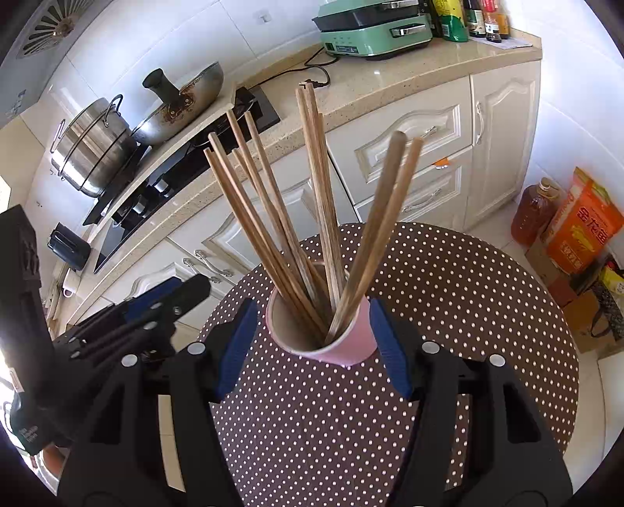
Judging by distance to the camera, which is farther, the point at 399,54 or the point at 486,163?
the point at 486,163

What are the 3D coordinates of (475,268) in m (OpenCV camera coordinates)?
(0.190, 0.033, 0.235)

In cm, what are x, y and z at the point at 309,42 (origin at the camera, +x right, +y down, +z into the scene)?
(-1.8, -74.9, 68.3)

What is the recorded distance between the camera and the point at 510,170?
674 millimetres

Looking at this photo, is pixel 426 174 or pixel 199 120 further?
pixel 426 174

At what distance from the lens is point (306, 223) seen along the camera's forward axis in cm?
58.6

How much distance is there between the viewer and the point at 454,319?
22.0 cm

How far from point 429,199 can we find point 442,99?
31.1 centimetres

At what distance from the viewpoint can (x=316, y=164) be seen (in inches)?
5.54

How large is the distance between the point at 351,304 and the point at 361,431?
6.61 inches

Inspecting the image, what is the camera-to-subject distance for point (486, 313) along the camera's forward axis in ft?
0.670

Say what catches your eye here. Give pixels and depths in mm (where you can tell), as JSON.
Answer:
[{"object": "oil bottle", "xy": [536, 211]}, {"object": "pink cup", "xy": [347, 345], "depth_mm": 174}, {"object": "orange box", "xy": [585, 226]}, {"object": "round dotted table", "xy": [468, 312], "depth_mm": 216}]

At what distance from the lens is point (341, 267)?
177mm

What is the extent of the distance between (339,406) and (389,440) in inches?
2.81

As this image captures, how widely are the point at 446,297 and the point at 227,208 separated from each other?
0.431 metres

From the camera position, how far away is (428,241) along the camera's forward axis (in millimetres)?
281

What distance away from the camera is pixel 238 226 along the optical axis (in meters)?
0.531

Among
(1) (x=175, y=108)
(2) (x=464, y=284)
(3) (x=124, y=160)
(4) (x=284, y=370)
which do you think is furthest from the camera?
(3) (x=124, y=160)
